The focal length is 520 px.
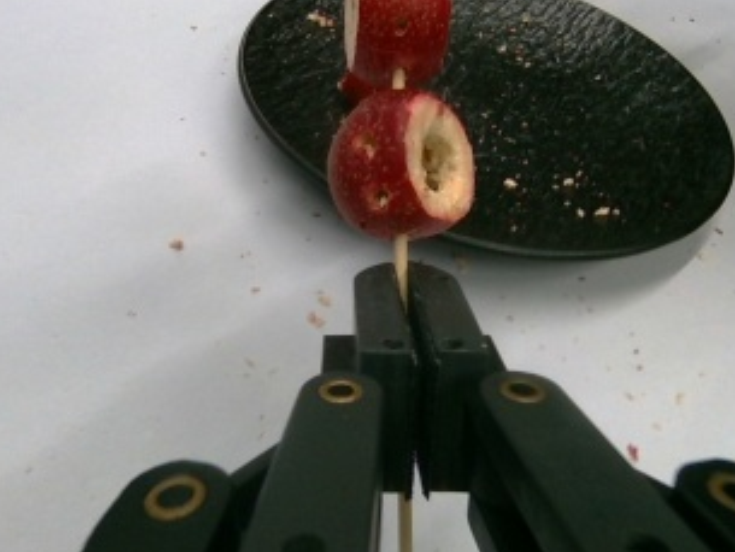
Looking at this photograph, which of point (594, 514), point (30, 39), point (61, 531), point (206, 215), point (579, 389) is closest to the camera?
point (594, 514)

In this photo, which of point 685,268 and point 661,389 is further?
point 685,268

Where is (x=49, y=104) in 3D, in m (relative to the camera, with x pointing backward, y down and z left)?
(-0.208, -0.070, 0.130)

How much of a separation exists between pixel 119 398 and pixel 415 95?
4.42 inches

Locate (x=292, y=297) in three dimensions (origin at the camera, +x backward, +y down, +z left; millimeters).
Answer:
(-168, 7, 24)

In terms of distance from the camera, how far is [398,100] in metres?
0.084

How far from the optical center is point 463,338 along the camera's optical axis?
0.248ft

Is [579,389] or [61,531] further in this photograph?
[579,389]

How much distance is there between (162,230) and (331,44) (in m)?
0.124

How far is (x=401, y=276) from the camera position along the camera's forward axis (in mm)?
93

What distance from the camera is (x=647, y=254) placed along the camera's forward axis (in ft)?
0.667

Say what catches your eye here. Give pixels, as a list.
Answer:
- skewer (403, 256)

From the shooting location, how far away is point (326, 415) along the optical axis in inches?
2.52

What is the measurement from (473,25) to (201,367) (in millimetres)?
226

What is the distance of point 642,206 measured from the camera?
0.636 ft

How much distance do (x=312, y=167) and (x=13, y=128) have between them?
0.124 meters

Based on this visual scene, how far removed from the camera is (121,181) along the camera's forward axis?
18.8cm

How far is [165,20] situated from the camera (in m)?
0.259
